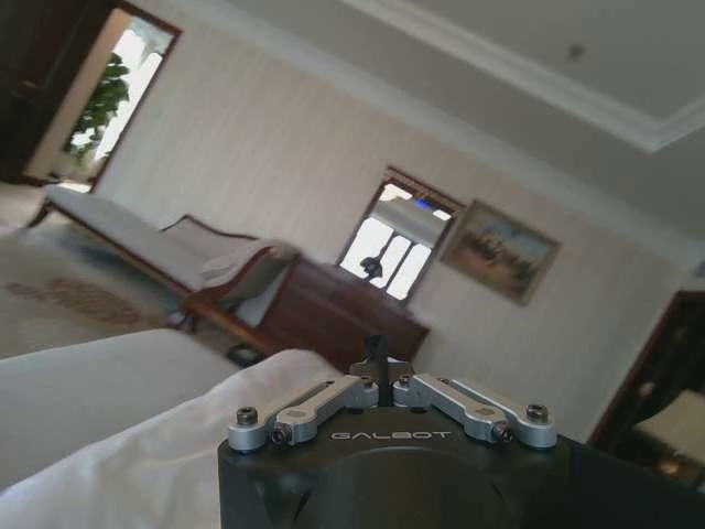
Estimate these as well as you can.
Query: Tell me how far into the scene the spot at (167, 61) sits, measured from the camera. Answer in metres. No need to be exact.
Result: I'd say 3.9 m.
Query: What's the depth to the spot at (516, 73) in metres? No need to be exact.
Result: The spot at (516, 73) sits about 2.6 m away.
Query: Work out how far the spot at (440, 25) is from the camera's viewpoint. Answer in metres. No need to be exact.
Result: I'd estimate 2.7 m.
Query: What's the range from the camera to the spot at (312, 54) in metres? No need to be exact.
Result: Somewhere near 3.7 m.
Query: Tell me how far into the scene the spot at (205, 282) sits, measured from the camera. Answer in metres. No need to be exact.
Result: Depth: 3.1 m.
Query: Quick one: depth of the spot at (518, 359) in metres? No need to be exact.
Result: Maybe 3.6 m.
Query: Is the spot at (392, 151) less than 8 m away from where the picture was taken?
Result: yes
